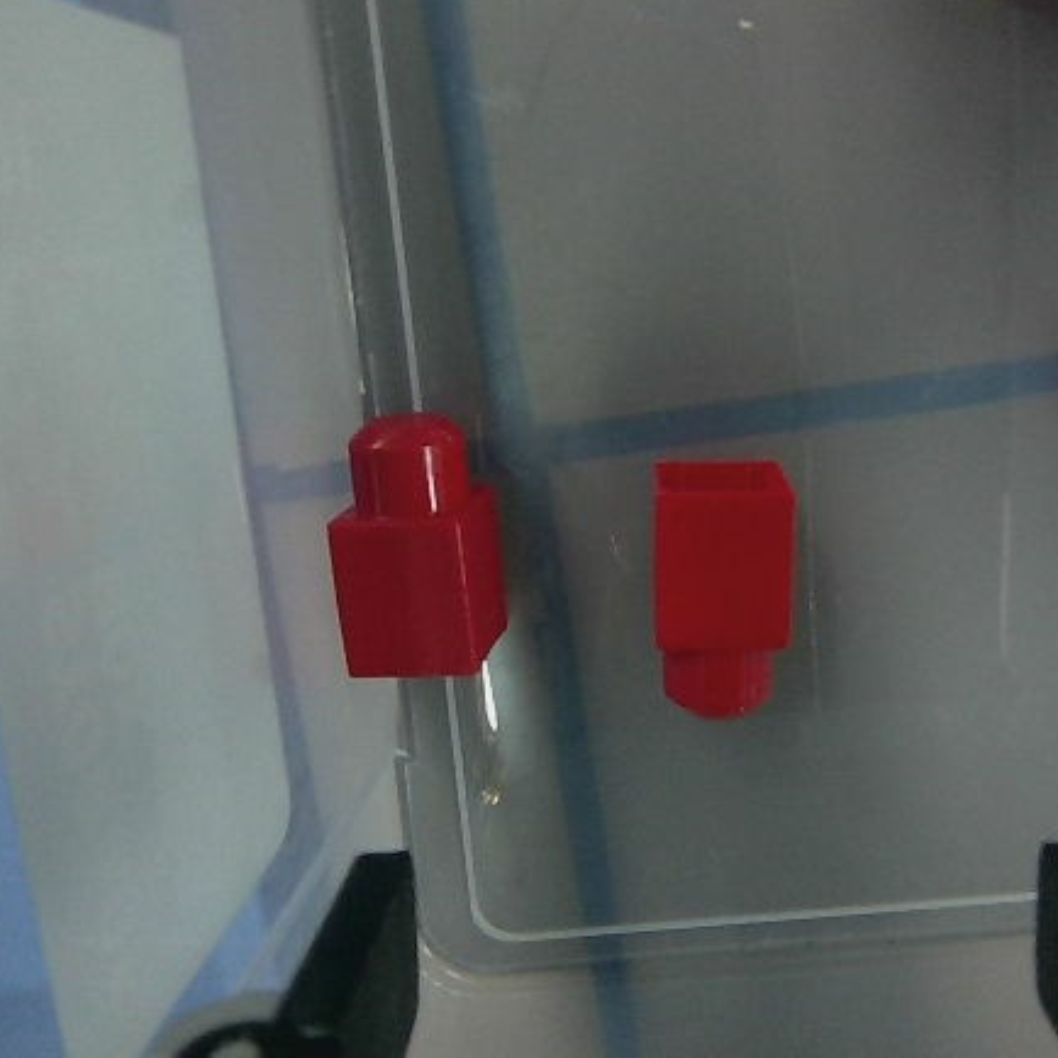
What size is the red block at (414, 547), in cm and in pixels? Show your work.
Real size ≈ 5.9 cm
Edges: (403, 415), (425, 675)
Apparent size = √((425 − 403)² + (675 − 415)²) = 261 px
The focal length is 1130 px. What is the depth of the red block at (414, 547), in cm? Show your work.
Distance from the camera = focal length × real size / apparent size = 1130 × 5.9 / 261 = 25.5 cm
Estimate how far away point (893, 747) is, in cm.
30.2
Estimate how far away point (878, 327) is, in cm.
27.6
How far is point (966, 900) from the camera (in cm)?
31.2
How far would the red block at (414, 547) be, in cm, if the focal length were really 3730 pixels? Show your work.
Distance from the camera = focal length × real size / apparent size = 3730 × 5.9 / 261 = 84.3 cm
